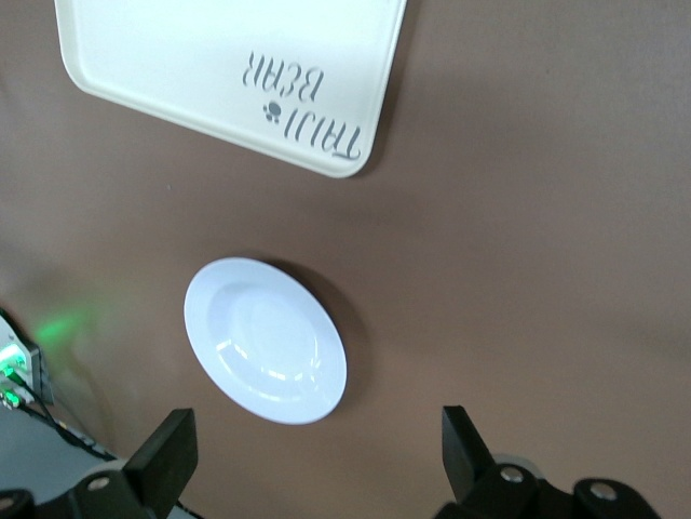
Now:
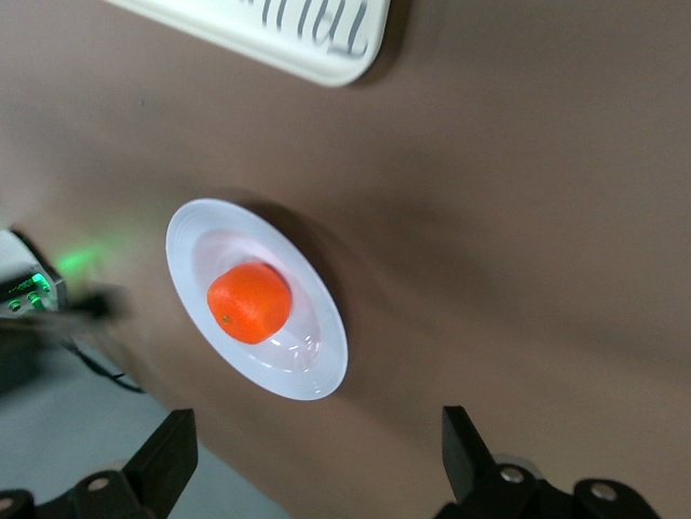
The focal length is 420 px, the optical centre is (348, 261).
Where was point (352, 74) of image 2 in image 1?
[352, 170]
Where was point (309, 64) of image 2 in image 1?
[319, 163]
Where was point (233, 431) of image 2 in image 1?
[221, 479]
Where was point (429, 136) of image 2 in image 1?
[403, 209]
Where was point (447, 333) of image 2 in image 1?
[421, 348]
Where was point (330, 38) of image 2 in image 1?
[334, 147]
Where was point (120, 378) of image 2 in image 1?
[92, 448]
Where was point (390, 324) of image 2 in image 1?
[376, 347]
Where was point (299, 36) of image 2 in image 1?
[312, 146]
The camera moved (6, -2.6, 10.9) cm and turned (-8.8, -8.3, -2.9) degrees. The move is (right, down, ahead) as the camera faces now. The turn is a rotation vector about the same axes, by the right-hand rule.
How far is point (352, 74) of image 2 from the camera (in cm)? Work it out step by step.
Match in image 1: (352, 170)
Lens distortion: small
Corrected for the turn = (352, 170) rotated by (8.8, 8.3, 2.9) degrees = (422, 100)
Parallax in x = 422 - 352 = 70 px
Pixels from centre = 422 - 348 = 74 px
Depth = (focal length · move right - pixels from centre · move ahead) / parallax = (420 · 6 - 74 · 10.9) / 70 = (2520 - 806.6) / 70 = 1713.4 / 70 = 24.5 cm
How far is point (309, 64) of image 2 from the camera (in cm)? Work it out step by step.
Match in image 1: (319, 163)
Lens distortion: small
Corrected for the turn = (319, 163) rotated by (8.8, 8.3, 2.9) degrees = (387, 92)
Parallax in x = 387 - 309 = 78 px
Pixels from centre = 387 - 348 = 39 px
Depth = (focal length · move right - pixels from centre · move ahead) / parallax = (420 · 6 - 39 · 10.9) / 78 = (2520 - 425.1) / 78 = 2094.9 / 78 = 26.9 cm
